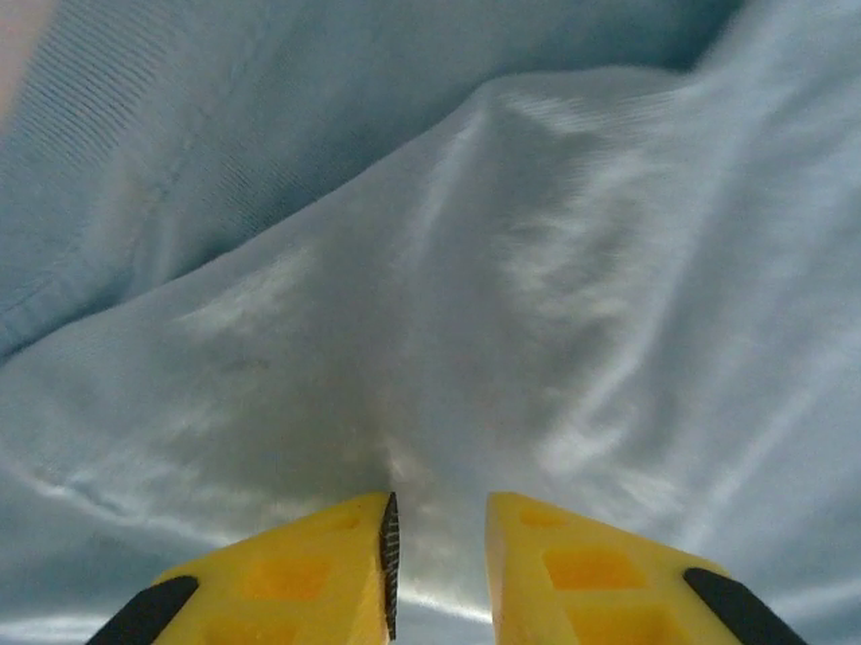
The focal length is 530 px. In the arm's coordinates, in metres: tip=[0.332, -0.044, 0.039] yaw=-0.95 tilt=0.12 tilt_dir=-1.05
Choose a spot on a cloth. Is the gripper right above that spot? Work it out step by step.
Cloth: pixel (330, 255)
Spot straight below the gripper: (430, 458)
Error right in the picture ≈ -0.016 m
Error up in the picture ≈ 0.042 m
Picture right, in the arm's axes = (cos(yaw), sin(yaw)) = (cos(-0.95), sin(-0.95)) = (0.582, -0.813)
Picture up, in the arm's axes = (-sin(yaw), cos(yaw)) = (0.813, 0.582)
Move = error right × picture right + error up × picture up = -0.016 × (0.582, -0.813) + 0.042 × (0.813, 0.582) = (0.025, 0.037) m
New position = tip + move = (0.332, -0.044) + (0.025, 0.037) = (0.357, -0.007) m
Length of the move = √(0.025² + 0.037²) = 0.045 m
Lined up (within 0.02 m)? 0.045 ≥ 0.02, so no
